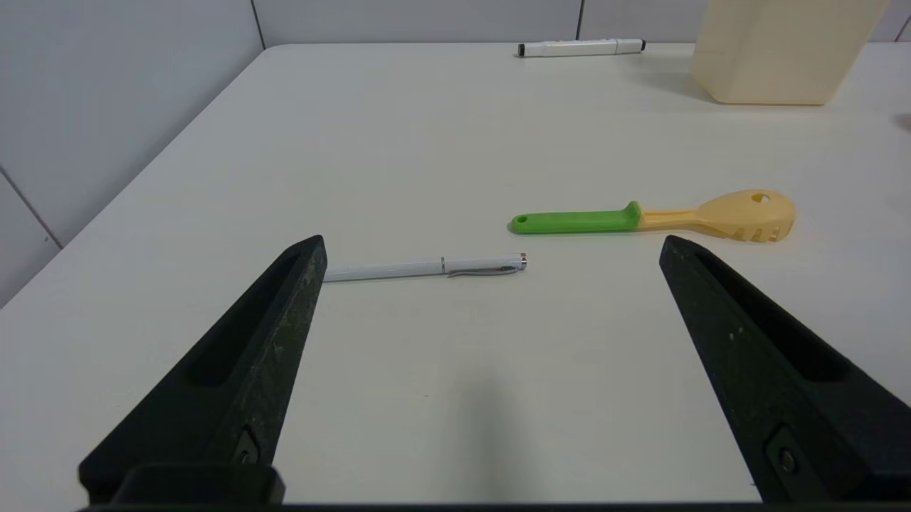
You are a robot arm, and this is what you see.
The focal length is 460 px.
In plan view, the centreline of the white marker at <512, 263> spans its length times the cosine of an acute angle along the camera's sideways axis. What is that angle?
3 deg.
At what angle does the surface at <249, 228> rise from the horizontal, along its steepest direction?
0 deg.
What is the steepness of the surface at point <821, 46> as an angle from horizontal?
85 deg.
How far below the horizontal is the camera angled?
41 deg.
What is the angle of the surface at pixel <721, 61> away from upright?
1 deg.
